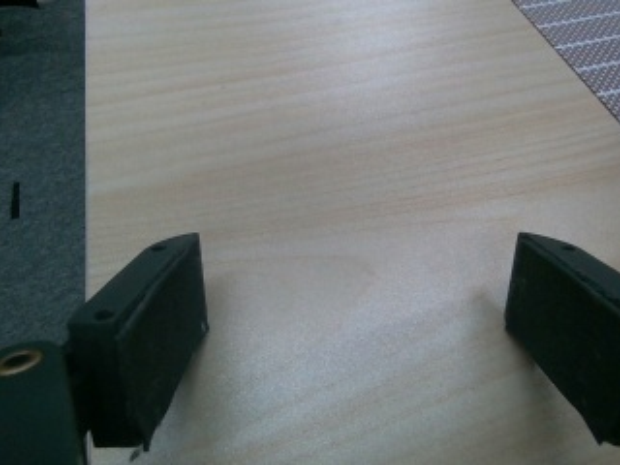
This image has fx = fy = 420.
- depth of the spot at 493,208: 12 cm.
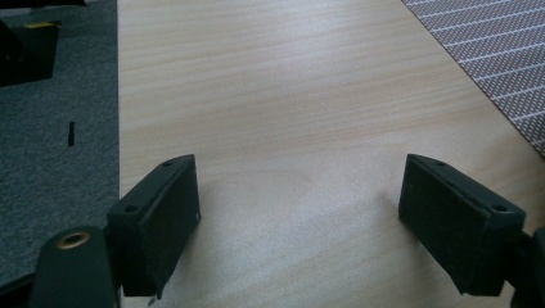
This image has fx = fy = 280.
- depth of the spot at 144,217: 6 cm.
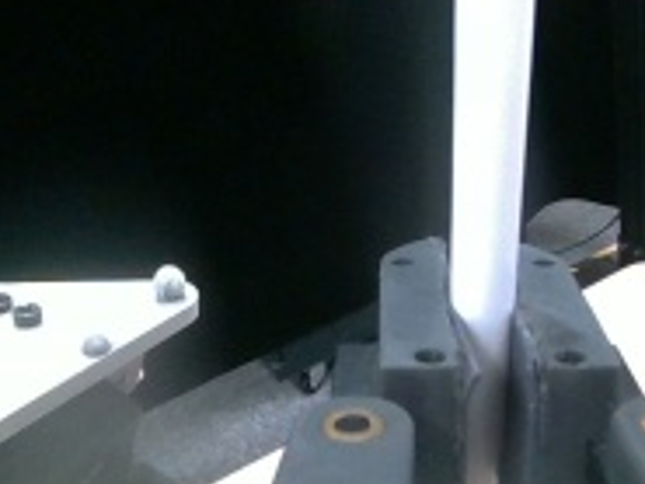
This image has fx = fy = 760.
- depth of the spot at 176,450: 143 cm.
